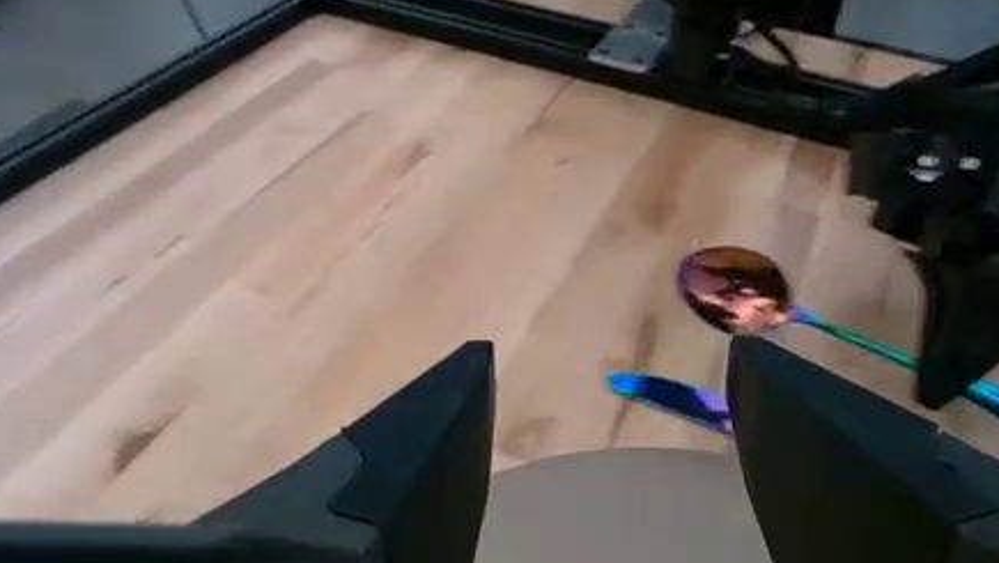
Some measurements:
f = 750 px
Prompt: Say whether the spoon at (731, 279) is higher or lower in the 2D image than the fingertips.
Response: The spoon at (731, 279) is higher in the 2D image.

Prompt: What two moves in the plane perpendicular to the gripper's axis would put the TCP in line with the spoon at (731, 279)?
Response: You'd move 10.3 cm to the right and 11.9 cm down.

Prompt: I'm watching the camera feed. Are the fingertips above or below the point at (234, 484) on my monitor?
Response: In the picture, the fingertips are above the point at (234, 484).

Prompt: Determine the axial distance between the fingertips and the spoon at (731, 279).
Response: Roughly 33.2 cm.

